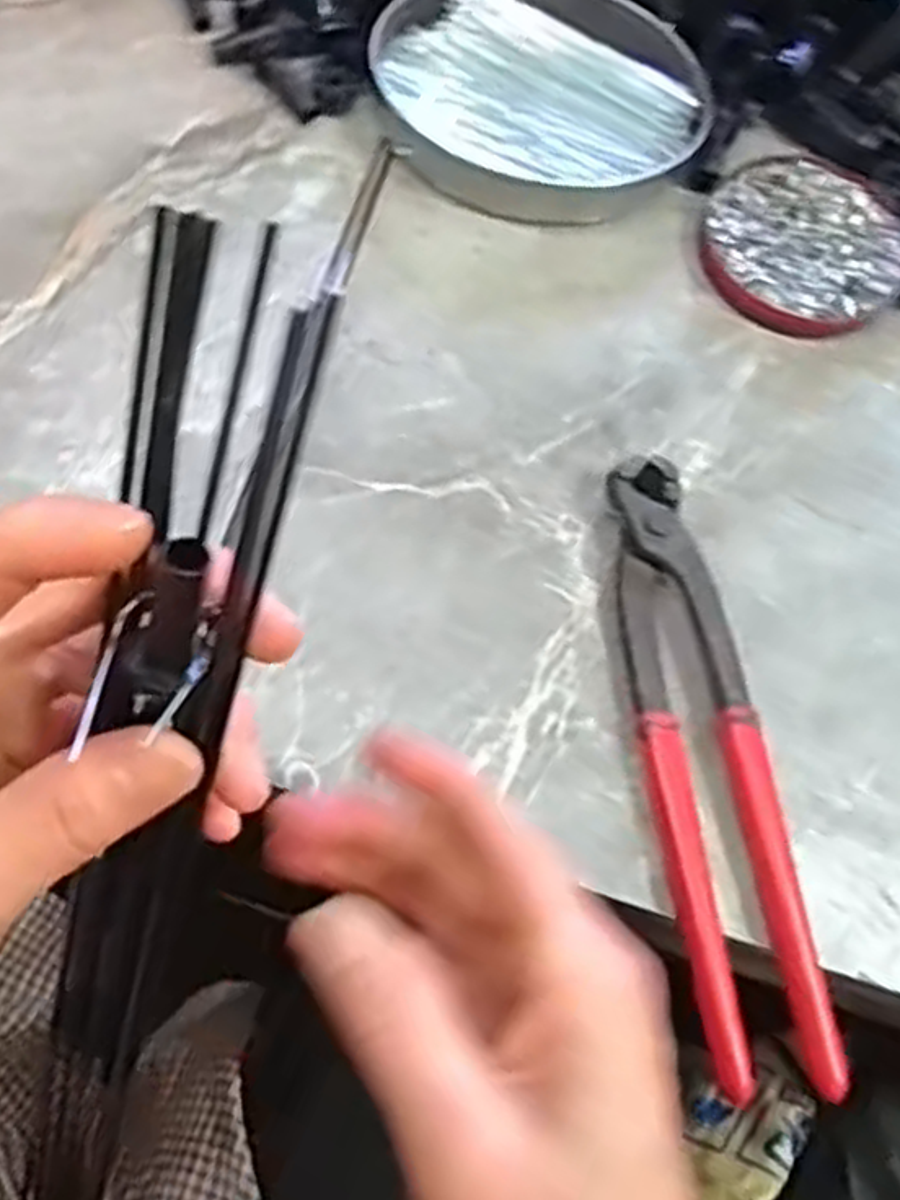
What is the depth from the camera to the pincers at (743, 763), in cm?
35.4
